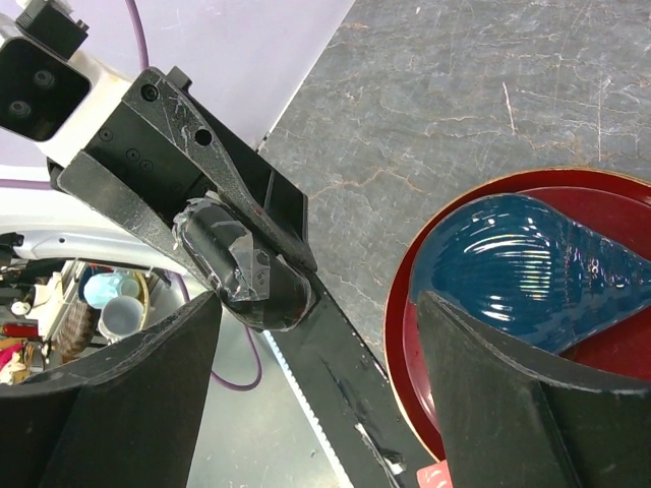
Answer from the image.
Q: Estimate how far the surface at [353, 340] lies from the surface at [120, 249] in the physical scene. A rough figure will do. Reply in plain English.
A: I get 30 centimetres.
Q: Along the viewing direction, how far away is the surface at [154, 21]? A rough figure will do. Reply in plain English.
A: That's 61 centimetres.
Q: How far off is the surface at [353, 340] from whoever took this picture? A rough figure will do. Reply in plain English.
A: Looks like 50 centimetres.
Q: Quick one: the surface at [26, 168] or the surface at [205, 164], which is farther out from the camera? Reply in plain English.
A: The surface at [26, 168] is more distant.
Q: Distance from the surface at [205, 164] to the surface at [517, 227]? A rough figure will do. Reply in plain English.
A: That's roughly 30 centimetres.
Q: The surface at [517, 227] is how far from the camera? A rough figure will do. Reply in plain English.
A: It's roughly 36 centimetres from the lens.
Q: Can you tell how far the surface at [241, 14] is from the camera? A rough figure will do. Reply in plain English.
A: 66 centimetres.
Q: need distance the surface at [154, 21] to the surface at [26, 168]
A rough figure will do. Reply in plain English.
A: 37 centimetres or so.
